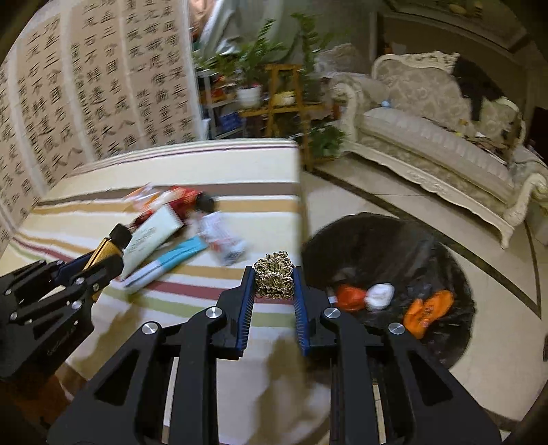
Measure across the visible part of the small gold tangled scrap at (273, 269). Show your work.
True size ≈ 2.8 cm
Endpoints: (273, 252), (273, 299)
Size in the image = 299 − 252 = 47 px
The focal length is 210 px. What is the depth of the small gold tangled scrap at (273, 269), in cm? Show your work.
Distance = focal length × true size ÷ size in the image = 210 × 2.8 ÷ 47 = 12.5 cm
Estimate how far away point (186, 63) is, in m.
0.79
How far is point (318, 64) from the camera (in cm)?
227.2
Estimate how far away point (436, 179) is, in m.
1.10
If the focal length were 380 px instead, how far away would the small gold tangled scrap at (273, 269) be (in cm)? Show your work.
Distance = focal length × true size ÷ size in the image = 380 × 2.8 ÷ 47 = 22.6 cm
